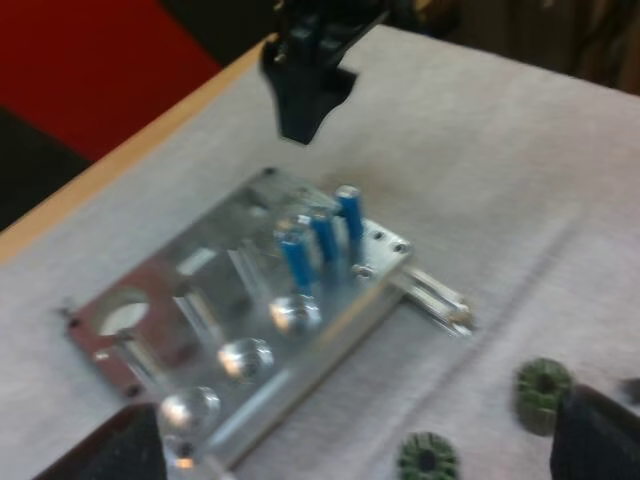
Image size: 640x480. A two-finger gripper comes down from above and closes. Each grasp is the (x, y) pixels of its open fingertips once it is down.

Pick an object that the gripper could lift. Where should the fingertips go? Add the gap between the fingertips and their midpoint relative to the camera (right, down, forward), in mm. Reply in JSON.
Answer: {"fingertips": [[280, 268], [320, 258]], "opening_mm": 32, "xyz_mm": [-25, 10, 472]}

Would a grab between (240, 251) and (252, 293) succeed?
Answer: Yes

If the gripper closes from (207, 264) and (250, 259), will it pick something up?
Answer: No

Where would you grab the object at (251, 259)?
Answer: [[226, 265], [272, 276]]

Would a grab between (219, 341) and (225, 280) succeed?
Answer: No

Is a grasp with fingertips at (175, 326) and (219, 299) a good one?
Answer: Yes

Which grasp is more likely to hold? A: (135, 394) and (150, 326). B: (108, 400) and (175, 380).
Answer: A

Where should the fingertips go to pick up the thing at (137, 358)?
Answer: [[116, 362], [166, 354]]

